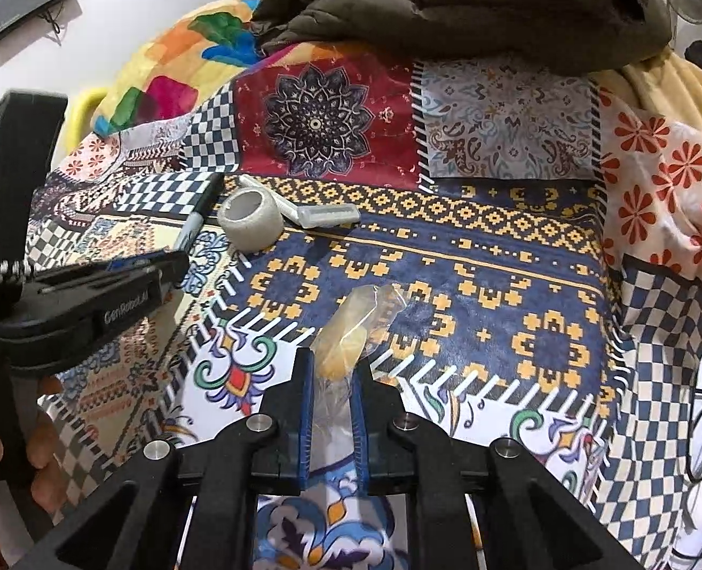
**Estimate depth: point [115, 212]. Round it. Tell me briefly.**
It's 28 cm away.

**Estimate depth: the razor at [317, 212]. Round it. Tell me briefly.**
It's 18 cm away.

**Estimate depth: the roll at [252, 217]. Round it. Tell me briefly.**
It's 18 cm away.

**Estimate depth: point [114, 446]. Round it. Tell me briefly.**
It's 14 cm away.

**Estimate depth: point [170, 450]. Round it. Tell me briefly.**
It's 6 cm away.

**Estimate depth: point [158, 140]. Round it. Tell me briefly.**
It's 42 cm away.

